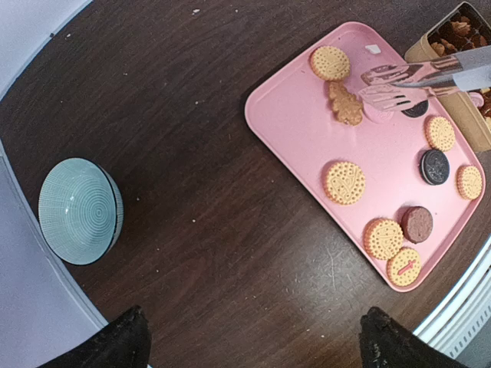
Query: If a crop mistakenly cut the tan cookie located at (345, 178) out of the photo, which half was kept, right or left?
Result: left
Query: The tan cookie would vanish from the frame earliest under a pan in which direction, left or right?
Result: left
